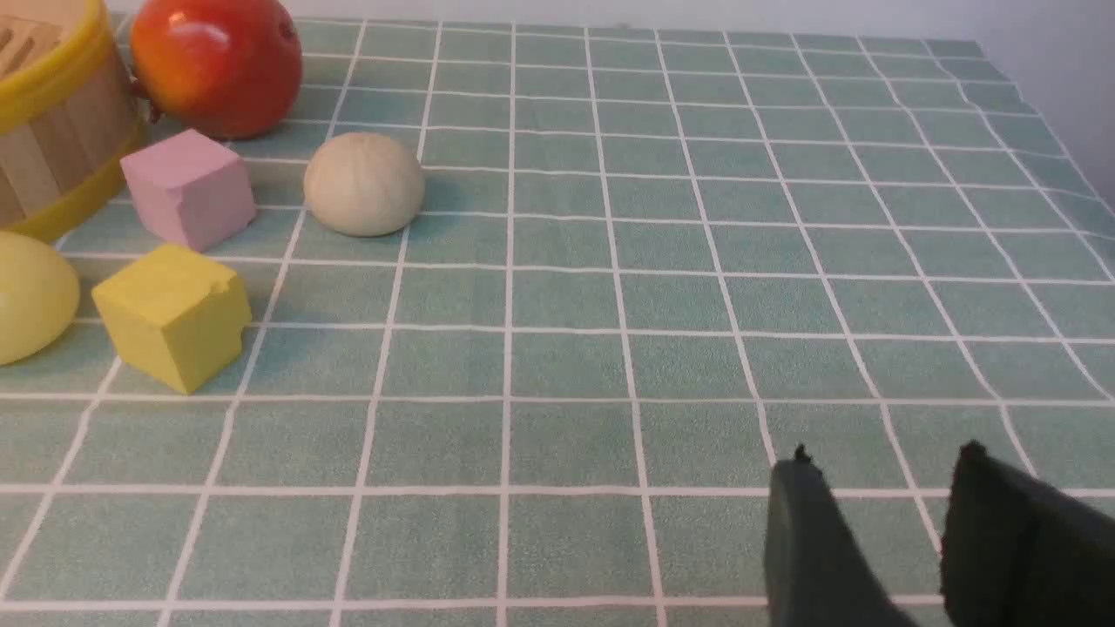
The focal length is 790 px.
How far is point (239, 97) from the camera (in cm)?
37.9
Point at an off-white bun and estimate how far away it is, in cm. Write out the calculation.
Pixel: (363, 184)
Edges: (303, 184), (424, 184)
Span in the image = 424 − 303 = 121 px
True span ≈ 5.3 cm
Depth = focal length × true span ÷ span in the image = 790 × 5.3 ÷ 121 = 34.6 cm
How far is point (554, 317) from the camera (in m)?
0.336
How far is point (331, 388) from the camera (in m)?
0.299
